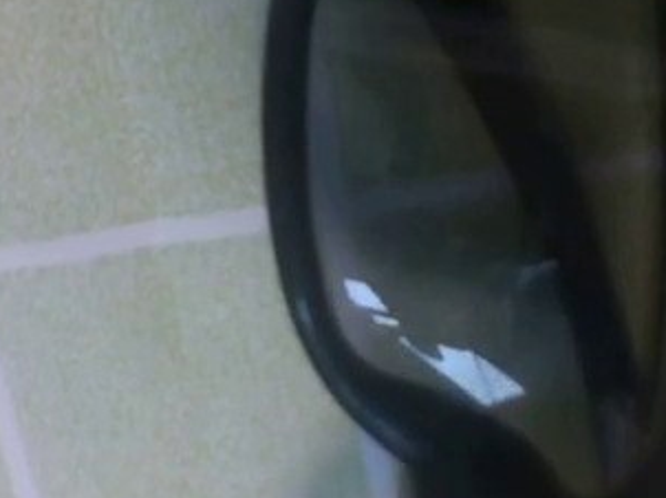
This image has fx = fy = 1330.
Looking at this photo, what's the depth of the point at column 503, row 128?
0.135 metres.

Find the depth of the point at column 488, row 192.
0.139 metres.

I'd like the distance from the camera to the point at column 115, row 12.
0.134 metres.

